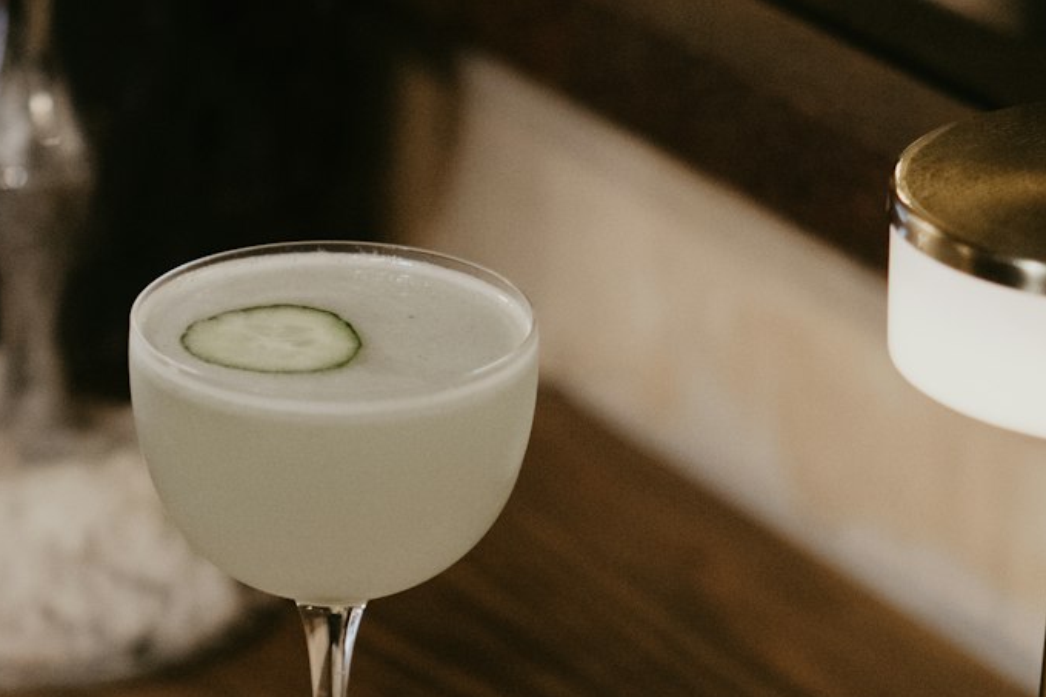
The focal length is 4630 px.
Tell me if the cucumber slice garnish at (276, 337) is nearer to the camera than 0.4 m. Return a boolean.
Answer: false
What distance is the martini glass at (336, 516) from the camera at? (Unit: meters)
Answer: 0.828
